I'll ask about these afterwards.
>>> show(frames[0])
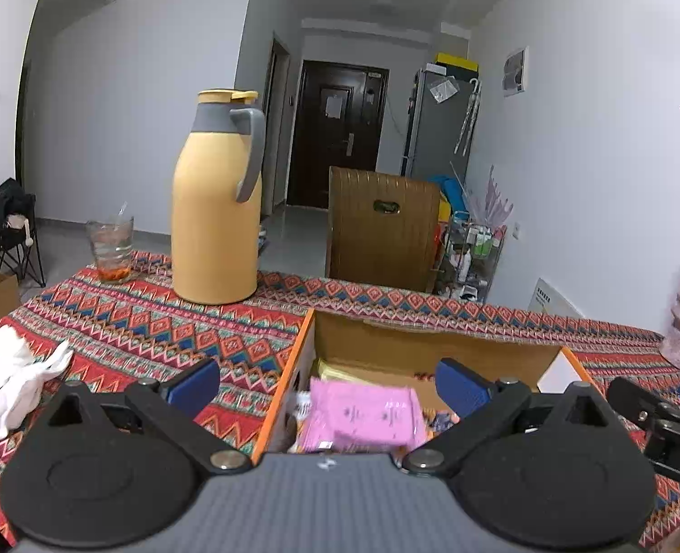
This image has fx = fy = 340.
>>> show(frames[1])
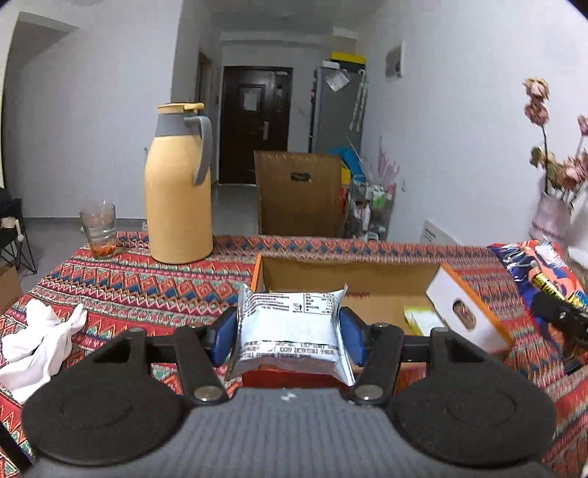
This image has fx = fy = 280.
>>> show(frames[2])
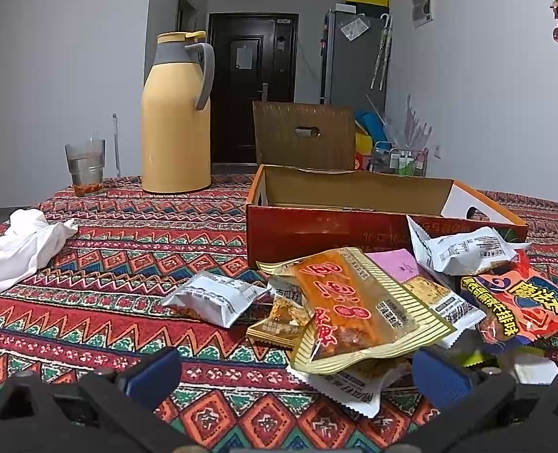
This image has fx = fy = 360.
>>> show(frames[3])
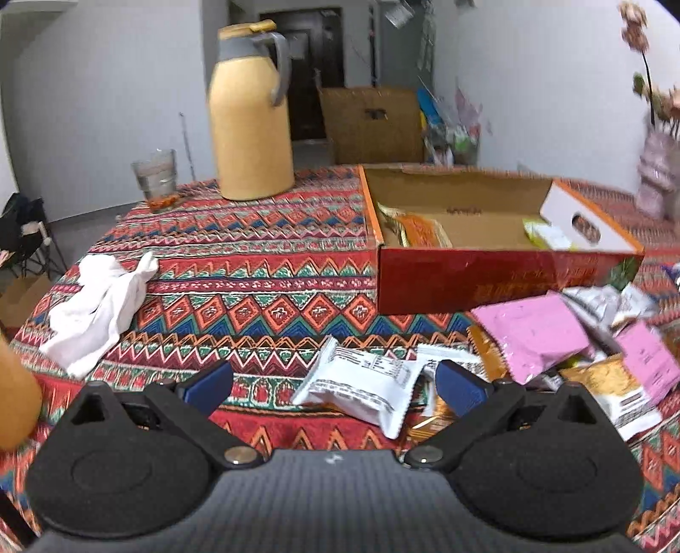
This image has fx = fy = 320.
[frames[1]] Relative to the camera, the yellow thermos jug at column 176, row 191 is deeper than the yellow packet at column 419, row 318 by 0.10 m.
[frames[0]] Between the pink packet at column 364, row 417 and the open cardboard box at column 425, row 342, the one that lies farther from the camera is the open cardboard box.
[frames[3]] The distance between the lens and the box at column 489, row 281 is 0.25 m.
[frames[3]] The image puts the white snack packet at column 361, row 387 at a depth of 0.18 m.
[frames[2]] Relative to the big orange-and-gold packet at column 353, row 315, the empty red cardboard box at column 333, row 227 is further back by 0.13 m.
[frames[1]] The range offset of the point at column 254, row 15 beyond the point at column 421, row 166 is 1.19 m.
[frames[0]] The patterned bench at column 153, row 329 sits 0.39 m from the camera.
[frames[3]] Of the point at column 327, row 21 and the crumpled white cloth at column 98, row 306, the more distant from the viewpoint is the point at column 327, row 21.
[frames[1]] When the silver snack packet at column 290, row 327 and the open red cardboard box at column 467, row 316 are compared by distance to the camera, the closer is the silver snack packet.
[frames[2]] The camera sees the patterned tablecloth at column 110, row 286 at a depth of 0.33 m.
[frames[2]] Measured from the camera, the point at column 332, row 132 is 1.31 m away.
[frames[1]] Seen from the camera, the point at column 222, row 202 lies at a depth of 3.60 m.
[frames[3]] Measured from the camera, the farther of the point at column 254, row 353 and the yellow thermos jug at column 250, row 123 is the yellow thermos jug at column 250, row 123.
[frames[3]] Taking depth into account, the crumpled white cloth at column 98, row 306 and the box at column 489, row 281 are 0.37 m apart.
